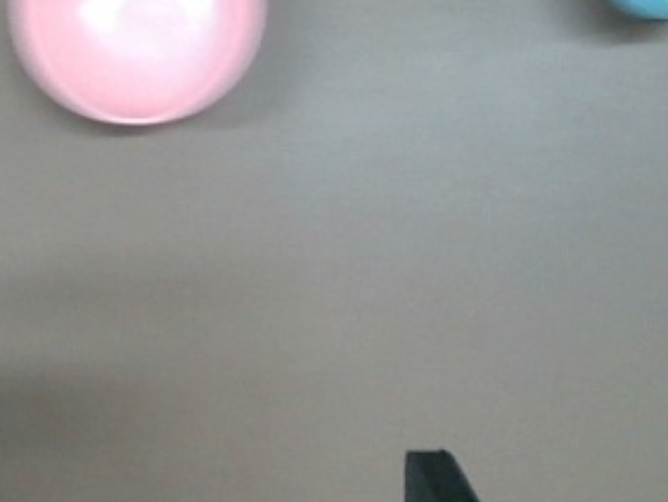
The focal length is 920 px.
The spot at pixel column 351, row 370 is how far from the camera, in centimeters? 58
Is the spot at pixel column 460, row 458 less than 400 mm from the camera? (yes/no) no
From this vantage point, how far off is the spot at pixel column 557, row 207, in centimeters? 58
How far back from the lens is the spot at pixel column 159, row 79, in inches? 21
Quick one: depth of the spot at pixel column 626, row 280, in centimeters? 58
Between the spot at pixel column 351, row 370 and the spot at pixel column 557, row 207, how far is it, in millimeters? 159
